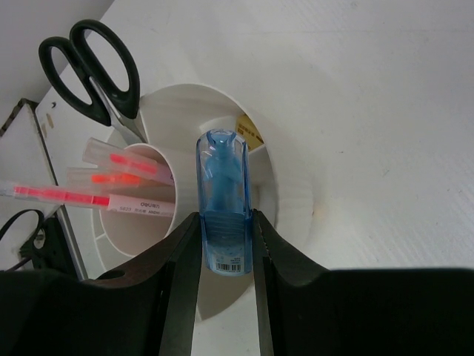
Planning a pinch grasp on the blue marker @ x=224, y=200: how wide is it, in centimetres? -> 2.4 cm
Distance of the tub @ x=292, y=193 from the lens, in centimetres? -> 16.6 cm
